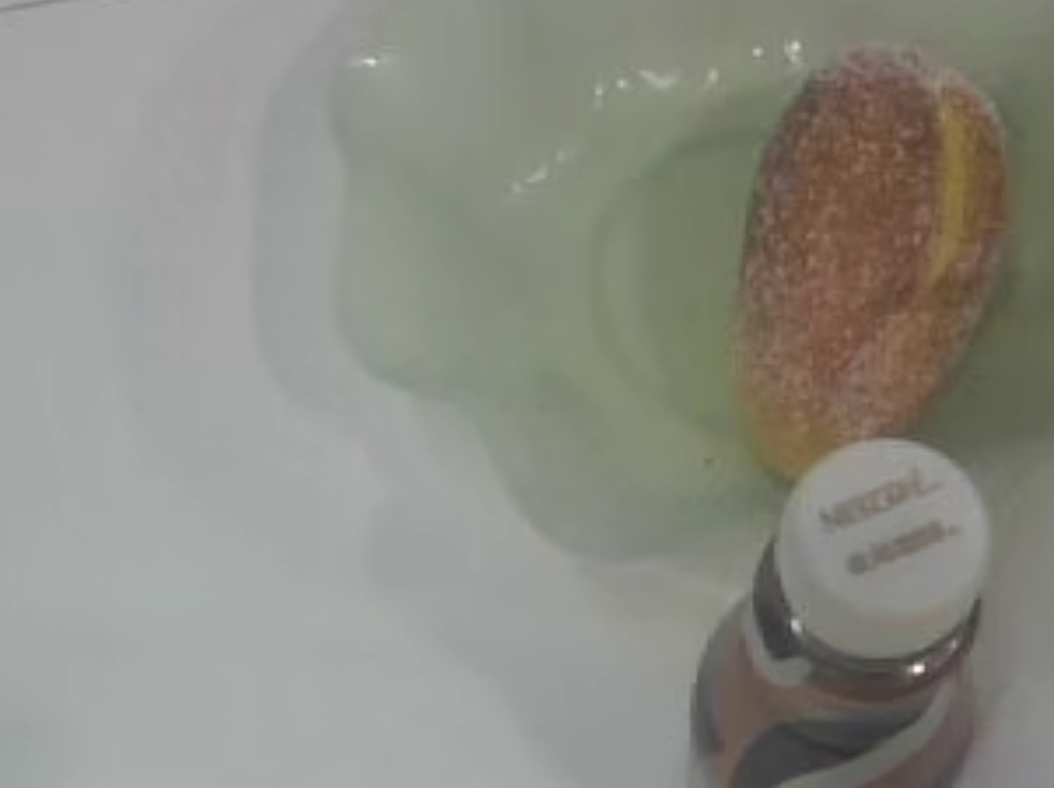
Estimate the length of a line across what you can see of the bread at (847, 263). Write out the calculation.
Physical span ≈ 5.7 cm
Opposite edges: (747, 243), (988, 291)
Span in pixels = √((988 - 747)² + (291 - 243)²) = 246 px
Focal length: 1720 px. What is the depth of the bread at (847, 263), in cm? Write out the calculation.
Depth = focal length × physical span / span in pixels = 1720 × 5.7 / 246 = 39.9 cm
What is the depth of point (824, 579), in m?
0.26
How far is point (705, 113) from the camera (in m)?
0.48
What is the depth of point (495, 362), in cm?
43.1
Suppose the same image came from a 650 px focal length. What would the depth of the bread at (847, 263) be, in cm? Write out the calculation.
Depth = focal length × physical span / span in pixels = 650 × 5.7 / 246 = 15.1 cm
